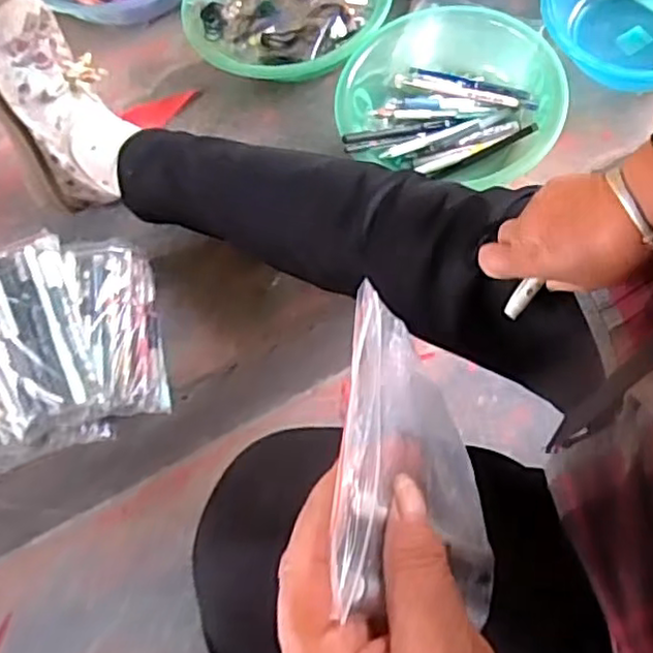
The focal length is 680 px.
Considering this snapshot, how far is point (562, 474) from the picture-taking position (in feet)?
1.191

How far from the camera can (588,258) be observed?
0.400 metres

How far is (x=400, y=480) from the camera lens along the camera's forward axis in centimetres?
27.6

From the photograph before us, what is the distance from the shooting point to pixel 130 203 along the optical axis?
71.6 centimetres

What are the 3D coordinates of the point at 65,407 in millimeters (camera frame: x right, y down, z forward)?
(-196, 52, 641)

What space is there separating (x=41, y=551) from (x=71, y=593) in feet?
0.178

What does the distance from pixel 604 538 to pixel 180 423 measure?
0.508m

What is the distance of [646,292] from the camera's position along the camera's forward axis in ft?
1.383

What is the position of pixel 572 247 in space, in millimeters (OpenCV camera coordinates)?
(154, -49, 402)

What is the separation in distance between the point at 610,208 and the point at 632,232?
21mm

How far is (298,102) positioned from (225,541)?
0.519m

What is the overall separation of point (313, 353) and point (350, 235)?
0.695 feet

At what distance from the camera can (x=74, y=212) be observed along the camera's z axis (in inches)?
30.66

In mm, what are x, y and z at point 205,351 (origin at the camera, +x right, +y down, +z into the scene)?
(-106, 14, 723)

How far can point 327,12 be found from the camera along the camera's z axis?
74.0 cm

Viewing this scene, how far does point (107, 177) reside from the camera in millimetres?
724

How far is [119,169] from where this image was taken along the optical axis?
707mm

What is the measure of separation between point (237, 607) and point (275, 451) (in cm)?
8.0
